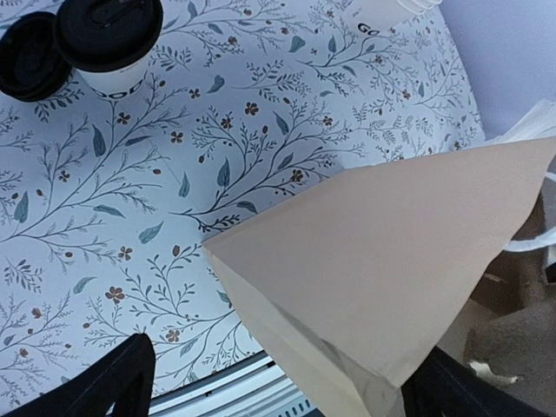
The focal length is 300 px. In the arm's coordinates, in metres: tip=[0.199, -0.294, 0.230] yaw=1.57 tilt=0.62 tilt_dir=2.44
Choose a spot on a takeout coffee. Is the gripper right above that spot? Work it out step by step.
Takeout coffee: pixel (107, 38)
Going straight down, the gripper lands at: (186, 257)
Offset right in the picture ≈ -0.079 m
Offset up in the picture ≈ 0.169 m
Picture right, in the arm's axes = (cos(yaw), sin(yaw)) = (cos(1.57), sin(1.57)) = (0.001, 1.000)
Picture up, in the arm's axes = (-sin(yaw), cos(yaw)) = (-1.000, 0.001)
Move = offset right × picture right + offset up × picture up = -0.079 × (0.001, 1.000) + 0.169 × (-1.000, 0.001) = (-0.169, -0.079) m
New position = tip + move = (0.199, -0.294) + (-0.169, -0.079) = (0.030, -0.373) m
Distance to move = √((-0.169)² + (-0.079)²) = 0.187 m
Lined up (within 0.02 m)? 0.187 ≥ 0.02, so no
